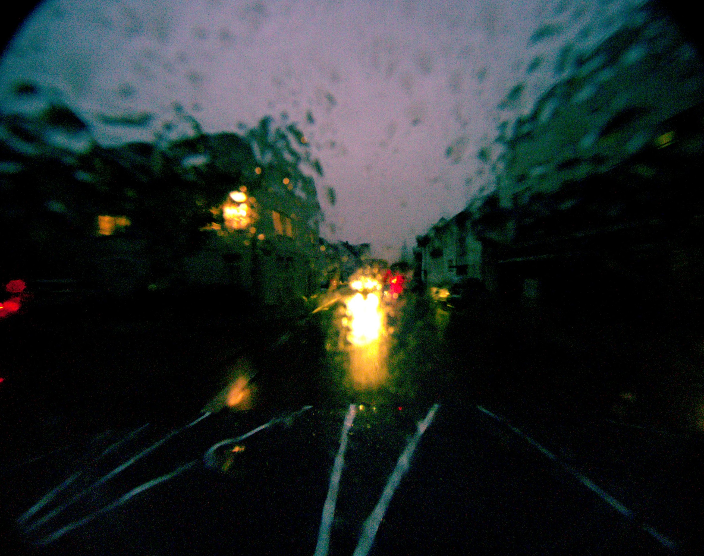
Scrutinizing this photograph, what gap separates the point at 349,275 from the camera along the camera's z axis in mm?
76333

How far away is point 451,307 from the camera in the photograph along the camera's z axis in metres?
12.7

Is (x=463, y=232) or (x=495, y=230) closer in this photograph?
(x=495, y=230)

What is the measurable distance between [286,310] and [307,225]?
26.0ft

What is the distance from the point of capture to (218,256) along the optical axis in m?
13.7

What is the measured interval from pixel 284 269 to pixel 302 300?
338cm

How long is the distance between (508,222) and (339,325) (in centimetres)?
1057

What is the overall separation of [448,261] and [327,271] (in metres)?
34.1

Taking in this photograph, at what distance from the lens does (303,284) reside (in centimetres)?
1735

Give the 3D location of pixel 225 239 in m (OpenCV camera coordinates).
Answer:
(-6.48, -2.11, 12.52)

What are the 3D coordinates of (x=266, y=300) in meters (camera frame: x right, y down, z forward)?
(-4.37, 0.98, 12.43)

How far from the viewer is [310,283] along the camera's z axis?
1890cm

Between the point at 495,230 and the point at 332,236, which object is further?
the point at 332,236

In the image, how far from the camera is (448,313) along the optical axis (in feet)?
35.8

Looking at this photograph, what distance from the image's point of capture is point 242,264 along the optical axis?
12444 mm

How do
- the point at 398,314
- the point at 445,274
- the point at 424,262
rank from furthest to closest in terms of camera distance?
the point at 424,262 → the point at 445,274 → the point at 398,314

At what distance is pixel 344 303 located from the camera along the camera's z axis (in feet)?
56.2

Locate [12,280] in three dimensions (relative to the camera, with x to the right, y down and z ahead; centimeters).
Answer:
(-1478, -2, 1072)

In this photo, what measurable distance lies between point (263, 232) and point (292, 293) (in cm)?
486

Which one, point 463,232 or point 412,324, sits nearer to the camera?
point 412,324

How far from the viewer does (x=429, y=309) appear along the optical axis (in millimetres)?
12604

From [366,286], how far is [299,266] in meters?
13.4

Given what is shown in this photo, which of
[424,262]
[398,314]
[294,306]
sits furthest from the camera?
[424,262]
